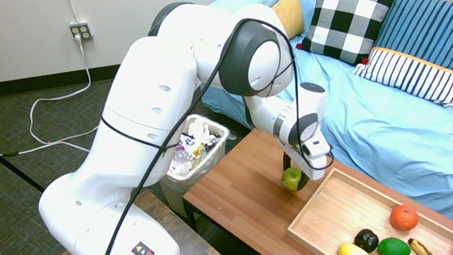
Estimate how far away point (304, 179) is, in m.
0.99
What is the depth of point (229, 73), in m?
0.44
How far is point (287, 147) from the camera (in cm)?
101.7
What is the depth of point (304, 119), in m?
0.80
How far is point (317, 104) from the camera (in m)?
0.84
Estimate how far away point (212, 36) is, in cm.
44.8
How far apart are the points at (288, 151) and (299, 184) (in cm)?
10.7
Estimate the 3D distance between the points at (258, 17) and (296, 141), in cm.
36.7
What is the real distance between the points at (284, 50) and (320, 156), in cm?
42.4
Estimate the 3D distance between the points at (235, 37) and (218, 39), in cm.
2.7
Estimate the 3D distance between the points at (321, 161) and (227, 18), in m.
0.56
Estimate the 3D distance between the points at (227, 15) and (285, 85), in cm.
21.8
